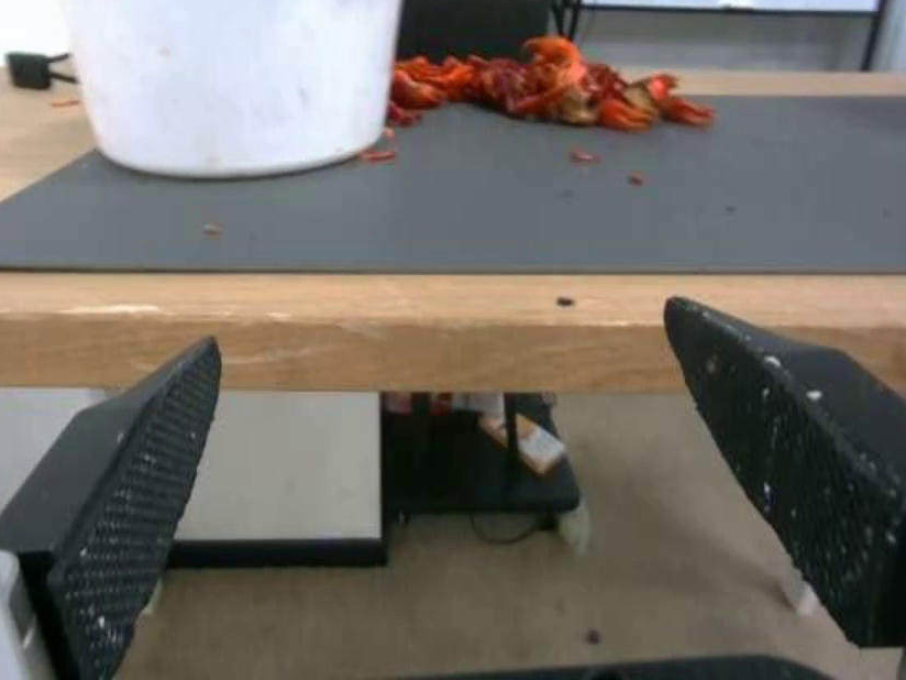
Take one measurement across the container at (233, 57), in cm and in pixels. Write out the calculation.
True size ≈ 17.5 cm
Opposite edges: (71, 48), (391, 66)
Apparent size = √((391 − 71)² + (66 − 48)²) = 321 px
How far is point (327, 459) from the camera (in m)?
1.01
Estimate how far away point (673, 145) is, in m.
0.37
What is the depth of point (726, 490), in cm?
126.2
